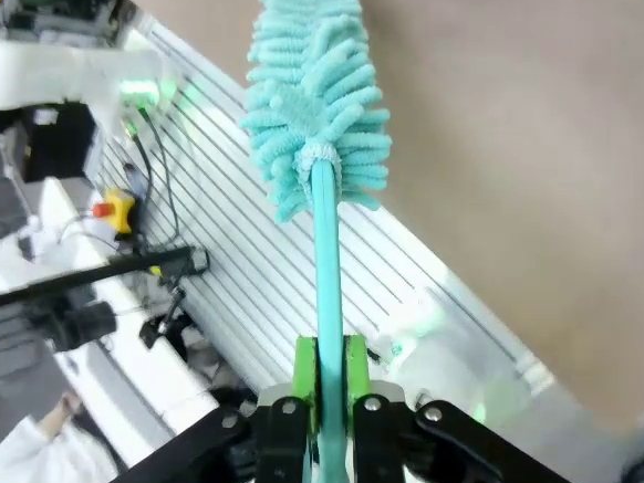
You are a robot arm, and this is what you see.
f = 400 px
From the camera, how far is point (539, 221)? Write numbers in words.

Thirty-four centimetres

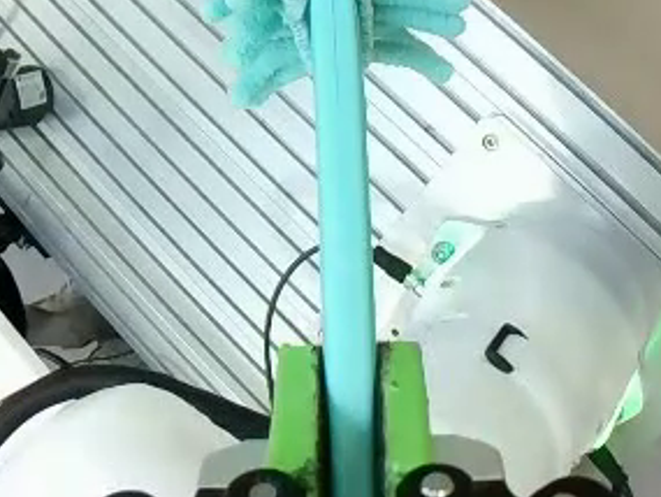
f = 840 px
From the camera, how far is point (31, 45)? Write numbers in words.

Seventy-two centimetres

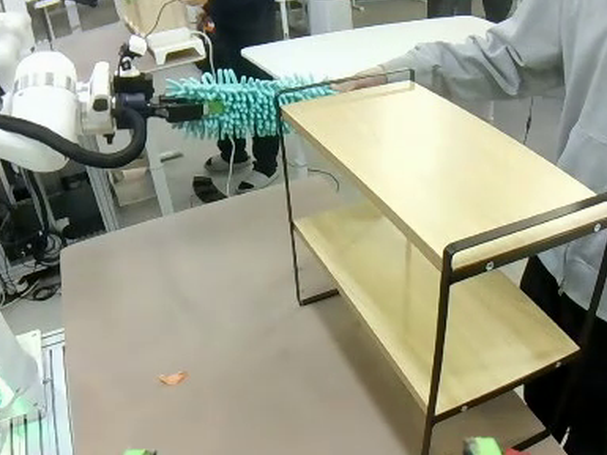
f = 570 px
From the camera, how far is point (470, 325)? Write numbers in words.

Sixty-three centimetres

